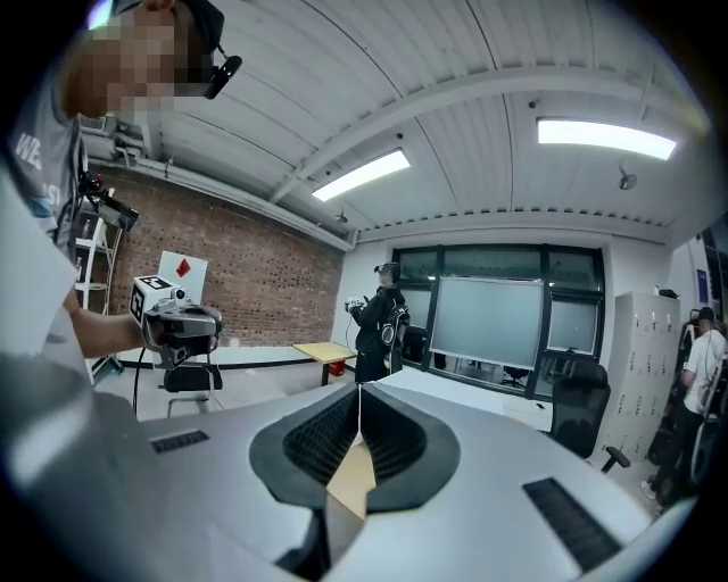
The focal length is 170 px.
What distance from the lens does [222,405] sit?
1.410 meters

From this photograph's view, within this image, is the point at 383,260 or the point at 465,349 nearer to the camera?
the point at 465,349

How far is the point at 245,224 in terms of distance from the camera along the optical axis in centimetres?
226.2

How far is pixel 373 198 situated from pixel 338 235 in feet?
4.958

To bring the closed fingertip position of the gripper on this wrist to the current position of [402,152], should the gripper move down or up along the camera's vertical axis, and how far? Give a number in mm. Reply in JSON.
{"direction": "up", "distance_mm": 1236}

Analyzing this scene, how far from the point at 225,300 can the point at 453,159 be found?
11.236ft

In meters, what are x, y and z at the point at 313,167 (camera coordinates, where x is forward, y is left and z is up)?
(1.597, 0.550, 1.445)

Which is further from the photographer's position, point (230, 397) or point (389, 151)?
point (230, 397)

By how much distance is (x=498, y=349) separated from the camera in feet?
7.023

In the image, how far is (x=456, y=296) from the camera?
2659mm

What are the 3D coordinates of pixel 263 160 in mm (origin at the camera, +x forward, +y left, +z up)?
(1600, 1224, 1686)

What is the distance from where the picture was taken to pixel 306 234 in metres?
3.121

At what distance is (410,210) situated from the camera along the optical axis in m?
2.524

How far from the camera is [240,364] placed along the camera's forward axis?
2.373 m

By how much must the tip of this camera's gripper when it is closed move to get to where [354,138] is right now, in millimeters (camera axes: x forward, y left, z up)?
(1079, 70, 1458)

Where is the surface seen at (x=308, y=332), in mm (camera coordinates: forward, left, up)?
(3400, 1112, -714)

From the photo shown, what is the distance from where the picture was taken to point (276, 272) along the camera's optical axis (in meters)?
2.766

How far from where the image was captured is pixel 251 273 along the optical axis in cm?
245.0

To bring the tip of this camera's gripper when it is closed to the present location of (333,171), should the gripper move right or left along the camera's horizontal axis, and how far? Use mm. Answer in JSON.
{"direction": "left", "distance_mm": 362}

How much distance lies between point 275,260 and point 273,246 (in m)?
0.256

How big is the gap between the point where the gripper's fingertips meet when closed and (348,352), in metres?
2.019

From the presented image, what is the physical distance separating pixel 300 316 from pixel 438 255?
2.813 metres

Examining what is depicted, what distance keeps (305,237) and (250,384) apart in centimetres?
268.6

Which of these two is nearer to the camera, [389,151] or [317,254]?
[389,151]

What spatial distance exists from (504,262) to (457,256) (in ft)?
2.604

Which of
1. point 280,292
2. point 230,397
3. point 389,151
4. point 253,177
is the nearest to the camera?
point 389,151

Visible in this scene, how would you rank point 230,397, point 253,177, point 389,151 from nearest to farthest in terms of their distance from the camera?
point 389,151 → point 230,397 → point 253,177
